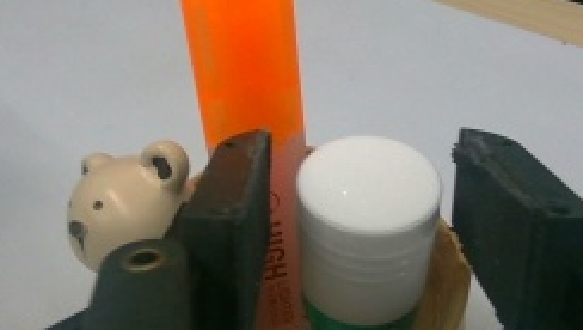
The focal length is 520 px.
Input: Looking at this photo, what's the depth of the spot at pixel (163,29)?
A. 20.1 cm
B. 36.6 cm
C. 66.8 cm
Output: B. 36.6 cm
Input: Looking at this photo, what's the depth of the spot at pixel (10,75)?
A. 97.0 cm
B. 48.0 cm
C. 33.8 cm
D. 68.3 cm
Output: C. 33.8 cm
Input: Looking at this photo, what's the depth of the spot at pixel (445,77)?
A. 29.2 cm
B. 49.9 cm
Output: A. 29.2 cm
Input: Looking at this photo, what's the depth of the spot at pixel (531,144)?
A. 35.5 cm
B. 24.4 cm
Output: B. 24.4 cm
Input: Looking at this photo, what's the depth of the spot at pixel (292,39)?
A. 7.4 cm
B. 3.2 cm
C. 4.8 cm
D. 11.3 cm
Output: D. 11.3 cm
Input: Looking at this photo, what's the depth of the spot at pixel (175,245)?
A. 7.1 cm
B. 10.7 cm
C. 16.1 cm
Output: A. 7.1 cm
